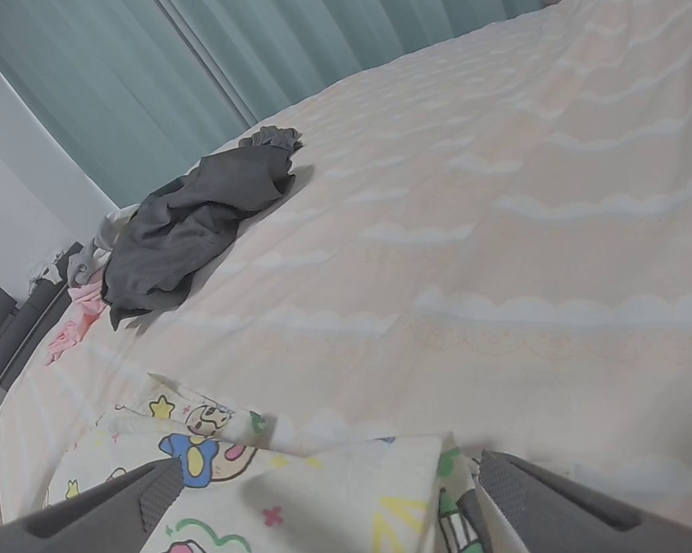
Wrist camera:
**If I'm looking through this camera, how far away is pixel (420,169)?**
That's 29.9 centimetres.

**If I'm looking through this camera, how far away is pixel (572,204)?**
That's 17.6 centimetres.

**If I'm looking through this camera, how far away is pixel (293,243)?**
That's 32.0 centimetres.

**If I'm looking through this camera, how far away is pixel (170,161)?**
That's 183.4 centimetres.

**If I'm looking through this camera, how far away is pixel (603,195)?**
That's 16.8 centimetres.

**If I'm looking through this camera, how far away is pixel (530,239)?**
That's 17.5 centimetres.

